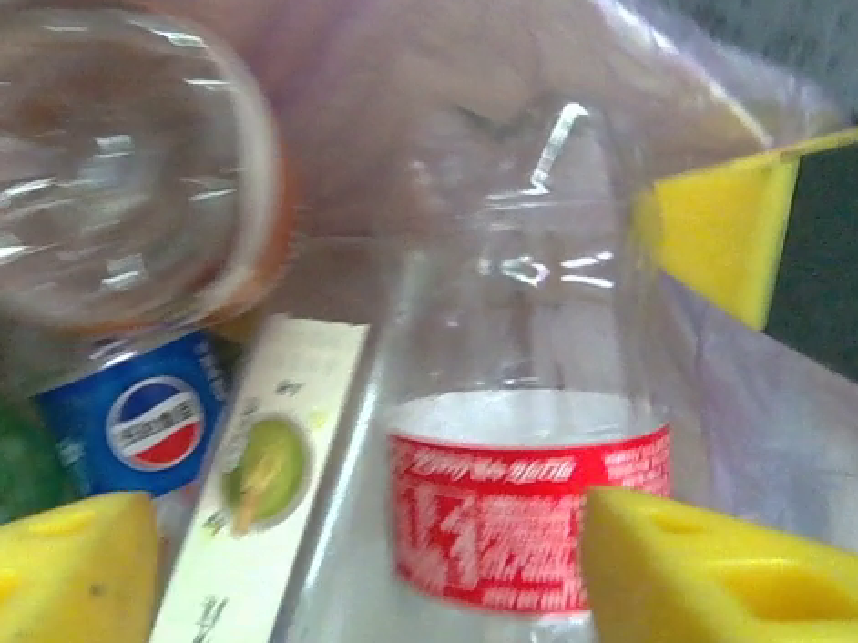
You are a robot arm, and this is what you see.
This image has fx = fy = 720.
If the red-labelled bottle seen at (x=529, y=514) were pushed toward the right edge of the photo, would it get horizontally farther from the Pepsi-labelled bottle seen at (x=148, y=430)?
yes

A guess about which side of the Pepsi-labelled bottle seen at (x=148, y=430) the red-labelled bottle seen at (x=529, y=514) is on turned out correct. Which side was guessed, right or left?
right

